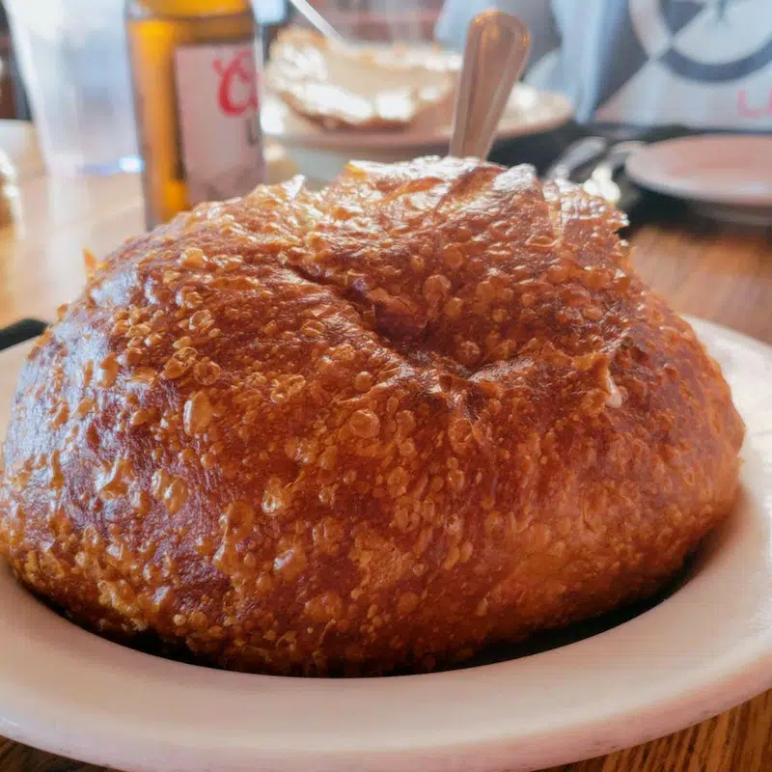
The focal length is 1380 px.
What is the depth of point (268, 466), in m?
0.49
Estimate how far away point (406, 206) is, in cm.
53.4
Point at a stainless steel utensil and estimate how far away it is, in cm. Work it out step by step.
Pixel: (486, 80)
Edge pixels: (465, 155), (504, 13)
Apparent span = √((504 − 465)² + (155 − 13)²) = 147 px
Physical span ≈ 6.6 cm
Distance = focal length × physical span ÷ apparent span = 1380 × 6.6 ÷ 147 = 62.0 cm
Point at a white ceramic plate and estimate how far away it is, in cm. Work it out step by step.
Pixel: (399, 144)
Edge pixels: (266, 135), (570, 115)
Apparent span = √((570 − 266)² + (135 − 115)²) = 305 px
Physical span ≈ 21.2 cm
Distance = focal length × physical span ÷ apparent span = 1380 × 21.2 ÷ 305 = 95.9 cm
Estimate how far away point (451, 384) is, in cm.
50.4
